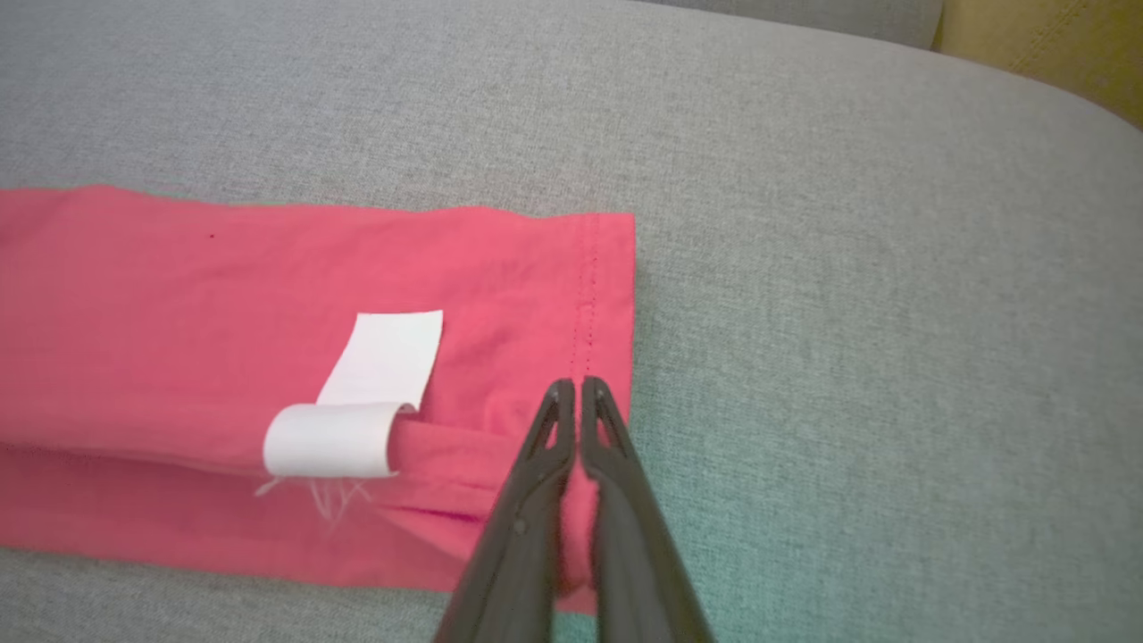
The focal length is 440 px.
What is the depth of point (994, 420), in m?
0.147
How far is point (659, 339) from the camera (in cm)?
15.2
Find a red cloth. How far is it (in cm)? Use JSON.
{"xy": [180, 302], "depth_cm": 13.8}
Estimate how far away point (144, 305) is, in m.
0.136
